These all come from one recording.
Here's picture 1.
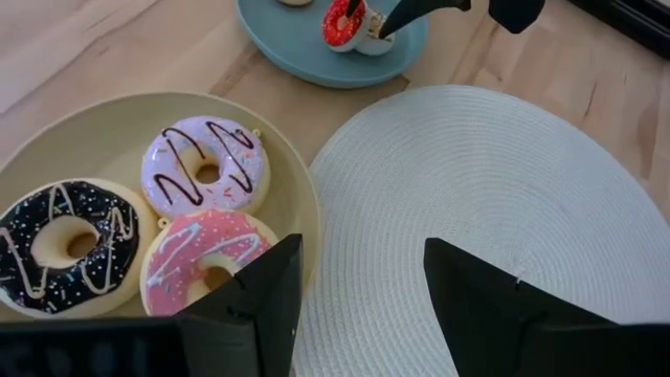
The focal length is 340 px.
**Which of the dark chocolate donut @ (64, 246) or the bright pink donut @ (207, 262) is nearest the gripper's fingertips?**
bright pink donut

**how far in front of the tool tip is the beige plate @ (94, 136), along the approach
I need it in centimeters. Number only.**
13.9

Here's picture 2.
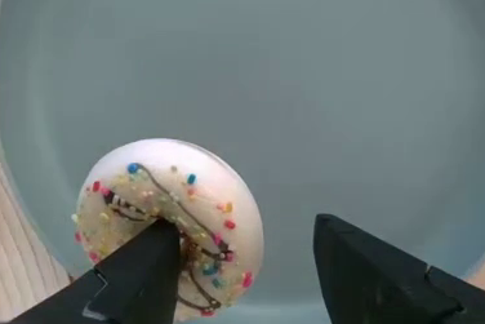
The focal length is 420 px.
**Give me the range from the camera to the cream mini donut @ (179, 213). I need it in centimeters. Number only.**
9.5

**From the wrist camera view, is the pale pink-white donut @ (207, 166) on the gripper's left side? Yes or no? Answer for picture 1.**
Yes.

